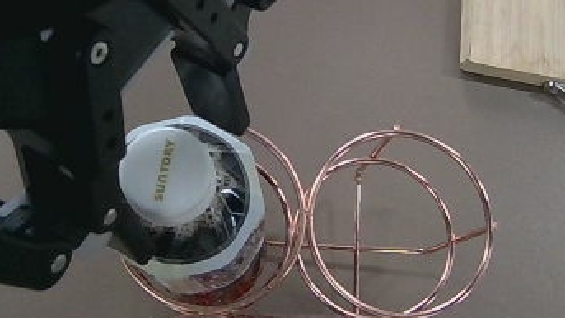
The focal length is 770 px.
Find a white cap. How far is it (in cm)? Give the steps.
Position in the image: (168, 180)
Edge pixels: (152, 129), (183, 223)
Size in the image = √((183 − 152)² + (223 − 129)²) = 99 px
Real size ≈ 3.8 cm
Depth = focal length × real size ÷ size in the image = 770 × 3.8 ÷ 99 = 29.6 cm
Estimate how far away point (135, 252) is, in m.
0.255
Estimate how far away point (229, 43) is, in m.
0.240
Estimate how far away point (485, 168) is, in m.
0.513
